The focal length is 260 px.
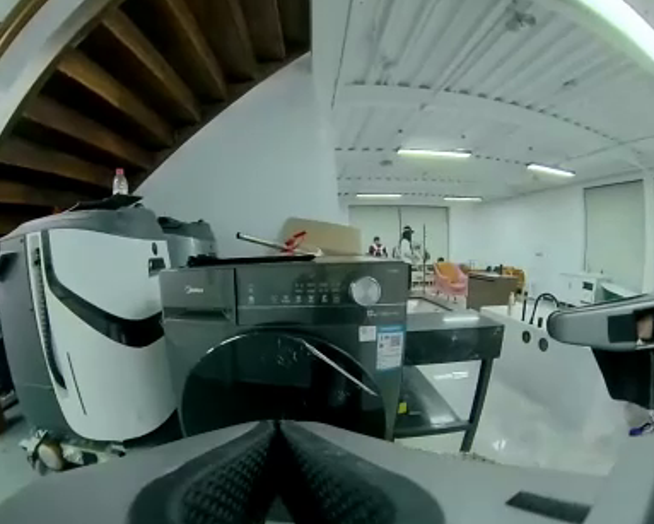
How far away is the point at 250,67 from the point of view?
1.791m

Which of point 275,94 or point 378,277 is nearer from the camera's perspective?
point 378,277

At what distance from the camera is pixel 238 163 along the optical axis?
6.545 ft

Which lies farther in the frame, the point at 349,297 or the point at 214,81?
the point at 214,81

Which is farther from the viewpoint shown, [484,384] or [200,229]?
[200,229]

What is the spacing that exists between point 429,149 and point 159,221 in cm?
439.7

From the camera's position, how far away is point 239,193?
2.001 metres

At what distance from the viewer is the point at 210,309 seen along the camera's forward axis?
0.558m

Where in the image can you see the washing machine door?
(282, 374)

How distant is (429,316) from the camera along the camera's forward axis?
1230 mm

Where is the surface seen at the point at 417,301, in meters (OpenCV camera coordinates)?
(0.601, 0.249, 1.694)

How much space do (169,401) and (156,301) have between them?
0.424 m

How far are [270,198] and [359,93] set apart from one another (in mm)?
1800

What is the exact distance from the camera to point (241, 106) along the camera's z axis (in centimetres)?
197.7

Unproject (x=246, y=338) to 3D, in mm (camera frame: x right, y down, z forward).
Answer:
(-178, 172, 541)

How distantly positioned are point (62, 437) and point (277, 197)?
2.089 meters

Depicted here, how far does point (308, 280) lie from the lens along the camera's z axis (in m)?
0.574

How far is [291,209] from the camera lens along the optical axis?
2121mm
